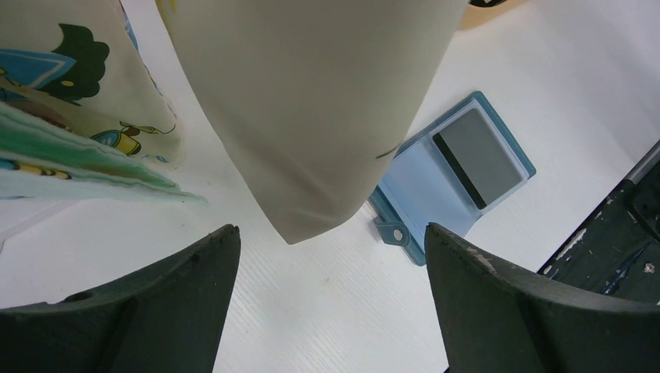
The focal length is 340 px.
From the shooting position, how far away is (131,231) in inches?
11.38

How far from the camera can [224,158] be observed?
30.4 cm

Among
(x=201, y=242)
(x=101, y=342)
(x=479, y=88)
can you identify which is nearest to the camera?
(x=101, y=342)

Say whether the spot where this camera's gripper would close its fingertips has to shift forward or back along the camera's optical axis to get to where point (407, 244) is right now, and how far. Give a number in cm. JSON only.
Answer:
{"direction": "forward", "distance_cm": 13.6}

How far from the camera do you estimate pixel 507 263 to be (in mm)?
96

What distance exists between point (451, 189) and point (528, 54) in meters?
0.17

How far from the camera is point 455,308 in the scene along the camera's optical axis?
4.26 inches

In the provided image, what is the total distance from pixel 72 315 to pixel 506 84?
38.8 cm

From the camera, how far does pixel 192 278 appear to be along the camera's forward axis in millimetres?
98

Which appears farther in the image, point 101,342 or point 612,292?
point 612,292

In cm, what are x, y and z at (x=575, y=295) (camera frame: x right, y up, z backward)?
(5.1, -2.3, -7.1)

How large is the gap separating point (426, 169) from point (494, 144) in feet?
0.24

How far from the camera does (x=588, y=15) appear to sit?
36.5cm

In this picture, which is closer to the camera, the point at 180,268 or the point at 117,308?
the point at 117,308

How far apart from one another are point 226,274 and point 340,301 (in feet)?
0.66

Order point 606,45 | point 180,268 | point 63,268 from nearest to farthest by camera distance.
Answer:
point 180,268, point 63,268, point 606,45

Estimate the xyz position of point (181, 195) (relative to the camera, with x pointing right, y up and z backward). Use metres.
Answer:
(-0.136, -0.007, -0.296)

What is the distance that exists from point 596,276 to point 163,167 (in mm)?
438

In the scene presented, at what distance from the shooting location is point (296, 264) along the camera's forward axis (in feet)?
1.01

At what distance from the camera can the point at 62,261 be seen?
280 millimetres

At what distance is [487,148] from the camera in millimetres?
326

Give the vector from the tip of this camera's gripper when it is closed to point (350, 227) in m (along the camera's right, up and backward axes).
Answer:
(0.016, -0.018, -0.166)

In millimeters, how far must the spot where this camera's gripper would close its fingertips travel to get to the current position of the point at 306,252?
166

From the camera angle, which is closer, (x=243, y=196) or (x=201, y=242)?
(x=201, y=242)

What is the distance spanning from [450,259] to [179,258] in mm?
87

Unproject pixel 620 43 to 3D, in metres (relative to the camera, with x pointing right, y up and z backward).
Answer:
(0.316, 0.160, -0.369)

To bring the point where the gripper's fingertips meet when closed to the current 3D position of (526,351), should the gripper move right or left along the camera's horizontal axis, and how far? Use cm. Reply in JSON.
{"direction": "right", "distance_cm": 4.2}
